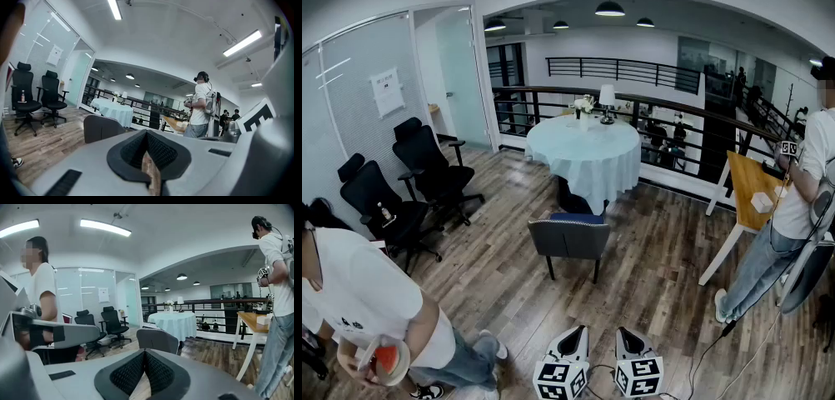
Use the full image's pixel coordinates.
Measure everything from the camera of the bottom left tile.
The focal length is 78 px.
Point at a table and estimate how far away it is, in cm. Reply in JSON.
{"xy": [175, 321], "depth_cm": 122.5}
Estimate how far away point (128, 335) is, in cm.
262.7
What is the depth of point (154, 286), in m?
5.45
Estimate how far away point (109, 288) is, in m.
2.41
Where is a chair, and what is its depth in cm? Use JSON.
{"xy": [157, 340], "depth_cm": 67.7}
